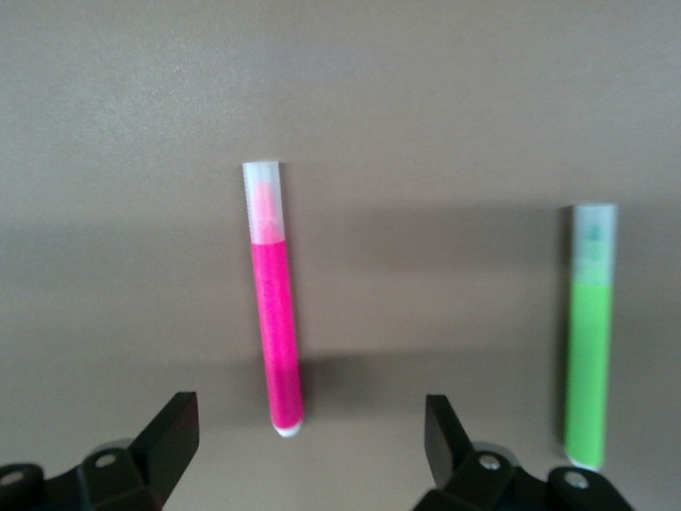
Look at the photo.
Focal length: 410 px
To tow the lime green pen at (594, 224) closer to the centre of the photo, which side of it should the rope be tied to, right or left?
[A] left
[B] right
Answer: A
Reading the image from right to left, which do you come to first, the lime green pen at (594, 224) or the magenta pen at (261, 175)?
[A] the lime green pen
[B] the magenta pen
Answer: A
